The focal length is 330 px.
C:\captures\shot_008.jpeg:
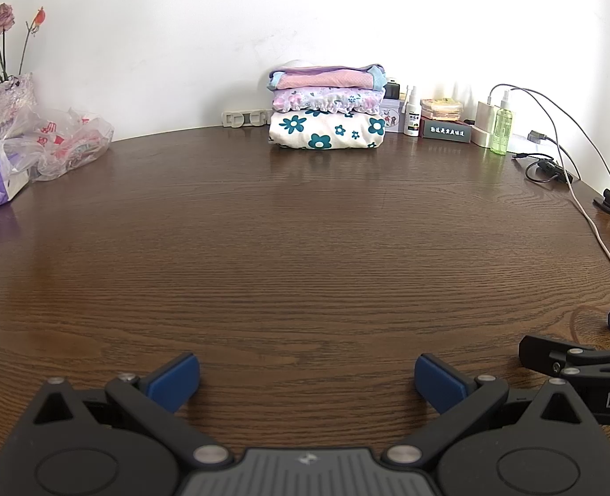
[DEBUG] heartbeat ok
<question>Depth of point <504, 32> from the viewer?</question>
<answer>20.2 in</answer>
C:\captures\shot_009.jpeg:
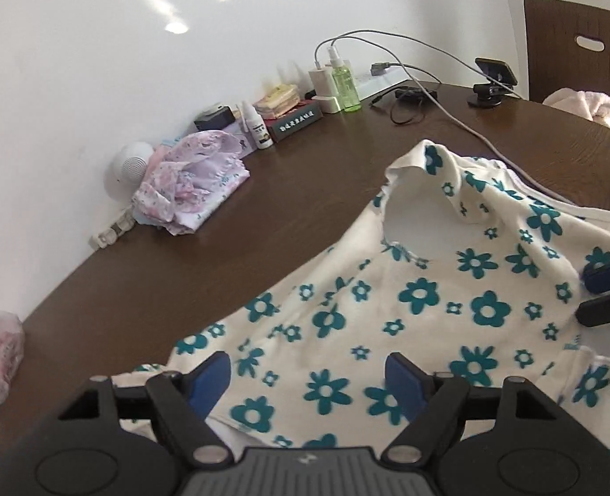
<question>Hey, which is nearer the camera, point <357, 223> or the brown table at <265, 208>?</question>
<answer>point <357, 223></answer>
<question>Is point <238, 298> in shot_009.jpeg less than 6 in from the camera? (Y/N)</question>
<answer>N</answer>
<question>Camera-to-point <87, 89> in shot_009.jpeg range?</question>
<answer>17.4 in</answer>
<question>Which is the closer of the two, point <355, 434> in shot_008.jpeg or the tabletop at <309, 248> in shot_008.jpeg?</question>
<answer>point <355, 434> in shot_008.jpeg</answer>
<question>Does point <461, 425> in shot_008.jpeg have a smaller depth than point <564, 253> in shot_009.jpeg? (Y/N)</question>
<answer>Y</answer>
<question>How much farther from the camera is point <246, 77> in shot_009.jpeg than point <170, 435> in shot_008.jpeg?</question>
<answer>20.7 in</answer>
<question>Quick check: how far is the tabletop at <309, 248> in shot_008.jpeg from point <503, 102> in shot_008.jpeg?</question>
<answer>20.3 in</answer>
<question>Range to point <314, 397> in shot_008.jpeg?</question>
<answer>5.5 in</answer>
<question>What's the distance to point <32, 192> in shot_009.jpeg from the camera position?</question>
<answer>18.0 in</answer>
